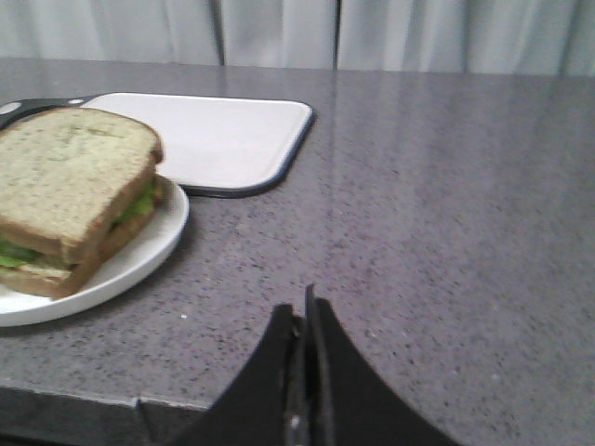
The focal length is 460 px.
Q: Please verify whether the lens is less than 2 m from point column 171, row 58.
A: Yes
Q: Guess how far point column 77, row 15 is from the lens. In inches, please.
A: It's about 31.4 in away.
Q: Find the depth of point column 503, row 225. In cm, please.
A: Somewhere near 35.7 cm.
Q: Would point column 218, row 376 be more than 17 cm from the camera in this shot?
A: Yes
